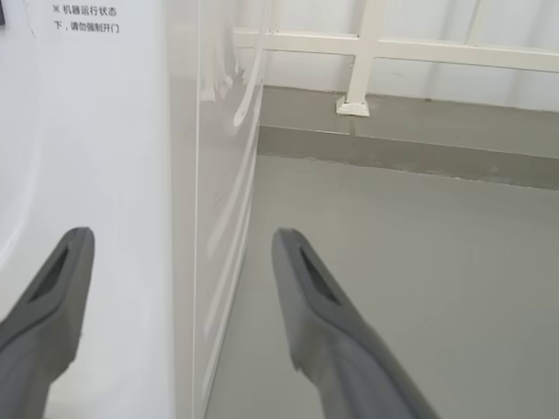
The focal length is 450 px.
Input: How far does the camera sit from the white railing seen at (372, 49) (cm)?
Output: 106.0 centimetres.
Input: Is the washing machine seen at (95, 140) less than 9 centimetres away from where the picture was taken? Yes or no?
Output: No.
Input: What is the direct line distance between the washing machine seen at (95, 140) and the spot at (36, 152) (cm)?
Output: 4.0 centimetres.
